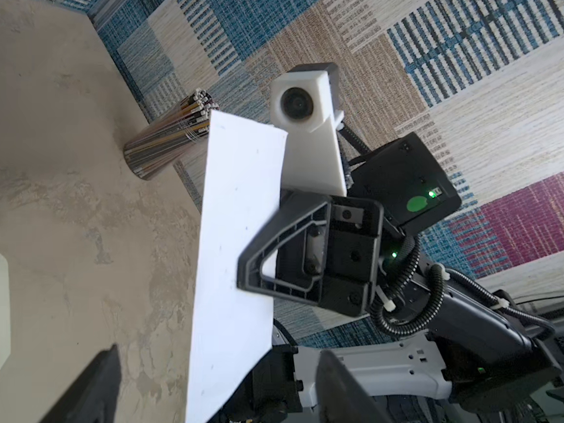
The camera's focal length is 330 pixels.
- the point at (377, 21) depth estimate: 64 centimeters.
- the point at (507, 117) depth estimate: 66 centimeters.
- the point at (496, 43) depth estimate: 63 centimeters.
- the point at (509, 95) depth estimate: 65 centimeters.
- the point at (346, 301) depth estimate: 22 centimeters.
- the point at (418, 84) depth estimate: 66 centimeters.
